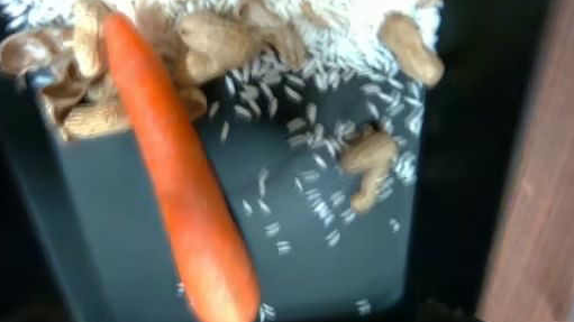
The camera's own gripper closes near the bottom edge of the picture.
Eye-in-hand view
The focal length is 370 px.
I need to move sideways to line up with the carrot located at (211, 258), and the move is 10mm to the left.
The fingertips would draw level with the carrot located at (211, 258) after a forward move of 32mm.
